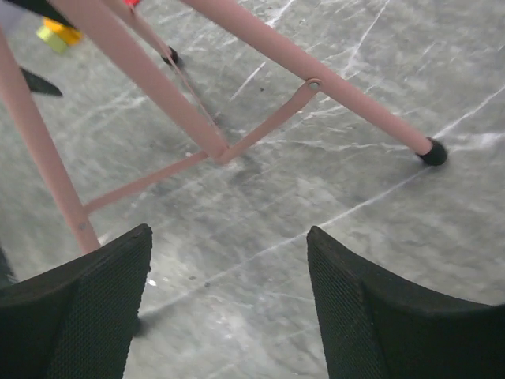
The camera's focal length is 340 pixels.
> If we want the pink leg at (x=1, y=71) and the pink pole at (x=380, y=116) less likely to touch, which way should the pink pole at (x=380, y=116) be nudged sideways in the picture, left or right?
right
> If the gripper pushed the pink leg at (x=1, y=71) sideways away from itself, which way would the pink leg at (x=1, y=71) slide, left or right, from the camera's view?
left
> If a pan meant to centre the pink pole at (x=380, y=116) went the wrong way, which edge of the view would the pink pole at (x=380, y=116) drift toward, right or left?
right
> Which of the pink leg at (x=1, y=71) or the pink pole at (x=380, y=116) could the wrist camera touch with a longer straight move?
the pink pole
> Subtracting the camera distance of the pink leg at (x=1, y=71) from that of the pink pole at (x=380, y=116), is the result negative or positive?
positive
